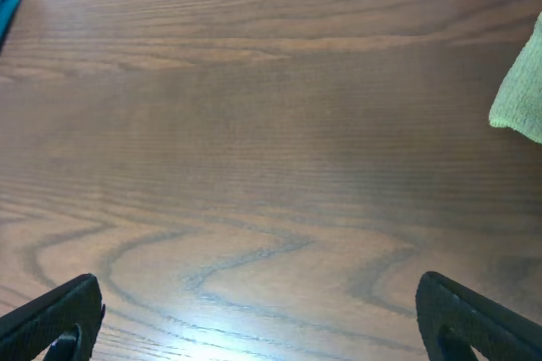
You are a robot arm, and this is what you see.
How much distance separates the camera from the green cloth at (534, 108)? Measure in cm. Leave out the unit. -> 23.7
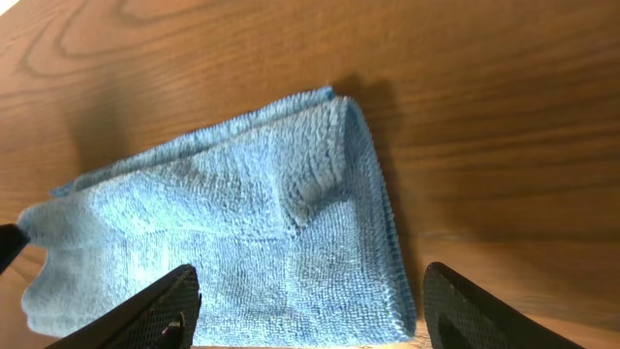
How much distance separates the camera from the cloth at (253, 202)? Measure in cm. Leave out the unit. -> 15.1
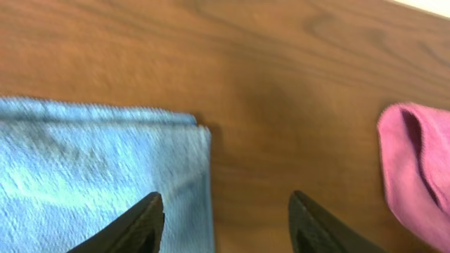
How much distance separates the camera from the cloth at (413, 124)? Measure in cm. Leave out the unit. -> 22.6
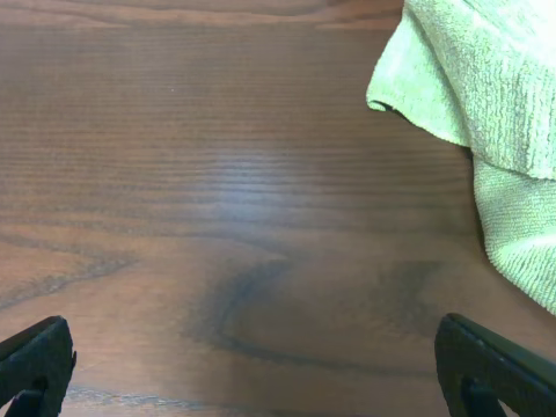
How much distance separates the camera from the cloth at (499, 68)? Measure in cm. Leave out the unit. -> 17.3
